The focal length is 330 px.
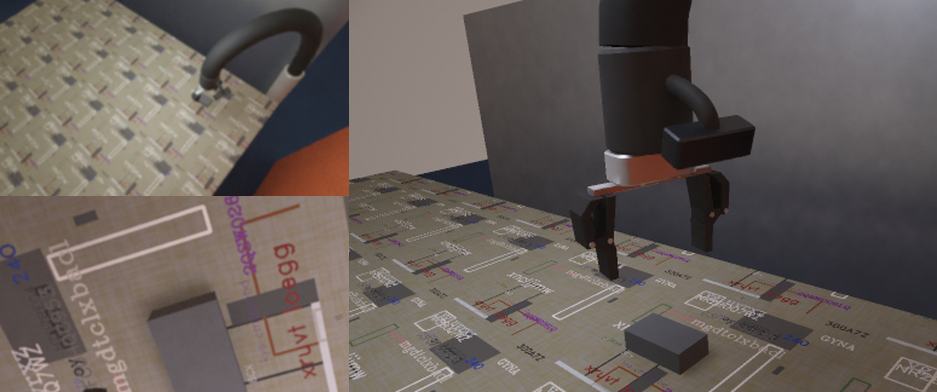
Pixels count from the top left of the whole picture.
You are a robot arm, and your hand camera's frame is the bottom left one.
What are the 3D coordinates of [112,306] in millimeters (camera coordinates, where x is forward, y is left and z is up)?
(213, 38, -8)

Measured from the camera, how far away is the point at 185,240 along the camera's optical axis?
19.9 cm

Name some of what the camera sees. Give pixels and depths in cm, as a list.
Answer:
- block (199, 356): 19.4 cm

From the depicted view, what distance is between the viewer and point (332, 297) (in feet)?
0.657

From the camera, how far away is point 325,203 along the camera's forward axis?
188 mm

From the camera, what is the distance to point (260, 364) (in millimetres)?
215

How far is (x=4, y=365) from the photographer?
0.751 feet

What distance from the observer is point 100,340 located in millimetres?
219

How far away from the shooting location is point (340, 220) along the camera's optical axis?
19.0cm

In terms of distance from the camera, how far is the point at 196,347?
0.633 ft
